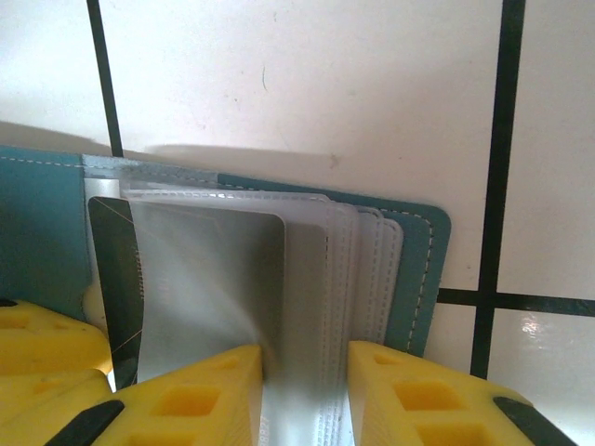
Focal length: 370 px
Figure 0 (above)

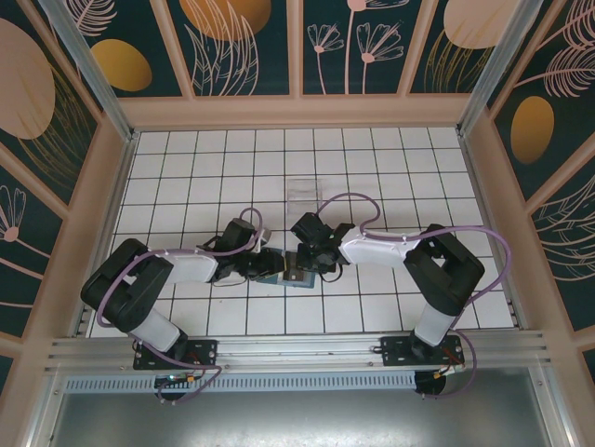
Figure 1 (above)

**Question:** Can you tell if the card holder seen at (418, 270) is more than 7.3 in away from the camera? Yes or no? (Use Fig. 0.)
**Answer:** no

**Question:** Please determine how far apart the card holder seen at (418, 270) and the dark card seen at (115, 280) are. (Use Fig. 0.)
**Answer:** 3 in or so.

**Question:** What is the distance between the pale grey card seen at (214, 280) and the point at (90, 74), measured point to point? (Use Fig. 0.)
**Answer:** They're about 3 in apart.

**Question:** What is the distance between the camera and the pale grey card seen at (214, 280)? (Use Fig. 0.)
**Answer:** The pale grey card seen at (214, 280) sits about 4 in away.

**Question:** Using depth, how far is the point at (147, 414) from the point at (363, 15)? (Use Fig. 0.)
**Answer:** ~3 in

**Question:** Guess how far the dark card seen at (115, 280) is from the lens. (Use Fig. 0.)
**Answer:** The depth is 4 in.

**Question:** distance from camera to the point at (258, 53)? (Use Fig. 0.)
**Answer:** Close to 3 in.

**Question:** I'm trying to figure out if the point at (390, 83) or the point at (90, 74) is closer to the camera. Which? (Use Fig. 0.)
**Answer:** The point at (390, 83), it seems.

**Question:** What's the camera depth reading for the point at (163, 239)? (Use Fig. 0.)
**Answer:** Its depth is about 4 in.

